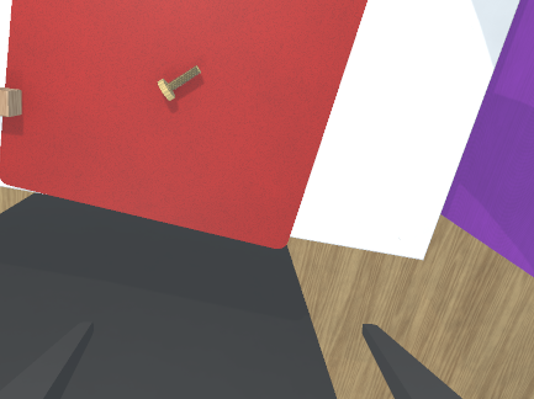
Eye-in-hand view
wrist camera vertical offset from the gripper's centerline to the block @ (1, 101)
=> Up: 2.9 in
wrist camera vertical offset from the gripper's centerline to the bolt @ (176, 83)
=> Up: 3.7 in
wrist camera vertical offset from the gripper's centerline to point (79, 104)
=> Up: 2.8 in
How far must the fingertips go to be at point (20, 179)?
=> Approx. 15.4 in
Give the horizontal offset in the image from the fingertips to the block @ (1, 101).
=> Left: 9.5 in
Lateral shift needed to align the end effector with the bolt @ (176, 83)?
=> Left: 2.1 in
How far away along the pointing direction is the block @ (1, 101) from the gripper fingertips?
=> Approx. 10.5 in
